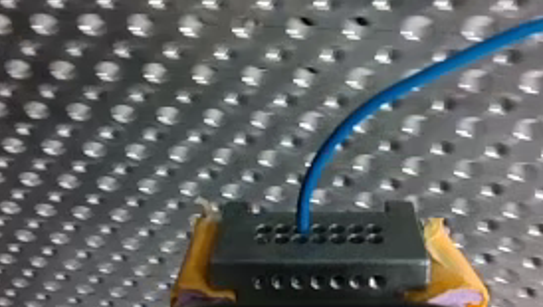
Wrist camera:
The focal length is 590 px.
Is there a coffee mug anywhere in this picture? No, there is no coffee mug in the picture.
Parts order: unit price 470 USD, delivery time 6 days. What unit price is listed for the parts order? 470 USD
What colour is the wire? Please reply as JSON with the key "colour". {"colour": "blue"}
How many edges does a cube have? 12 edges
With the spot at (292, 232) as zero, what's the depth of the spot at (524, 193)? 11.4 cm.
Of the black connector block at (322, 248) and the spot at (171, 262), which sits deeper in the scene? The spot at (171, 262).
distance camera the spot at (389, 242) 11.2 cm.
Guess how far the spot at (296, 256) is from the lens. 10.9 cm.
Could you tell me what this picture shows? A dark block with rows of holes has a blue wire in one of them, with orange-yellow material at either side and a bumpy metallic surface behind.
